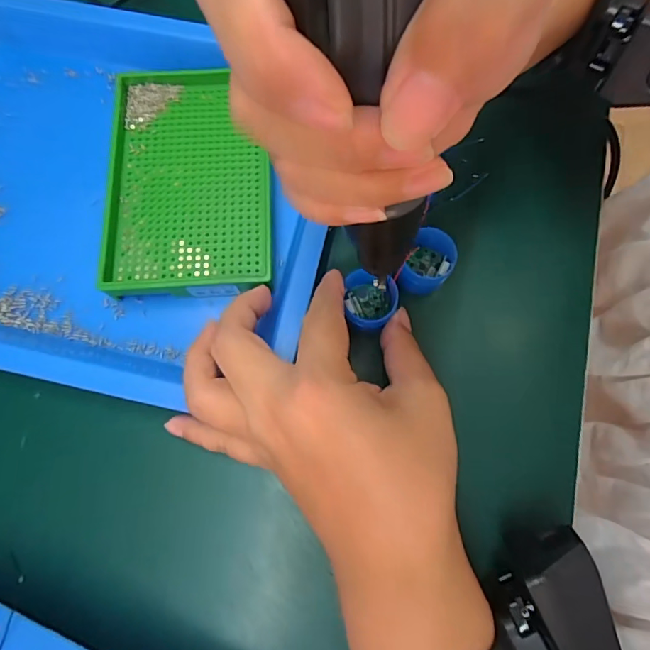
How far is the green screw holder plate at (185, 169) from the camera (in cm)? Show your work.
Endpoints: (185, 71), (185, 290)
Actual size: about 12.7 cm
Apparent size = 290 - 71 = 219 px
Focal length: about 470 px
Depth = focal length * actual size / apparent size = 470 * 12.7 / 219 = 27.3 cm
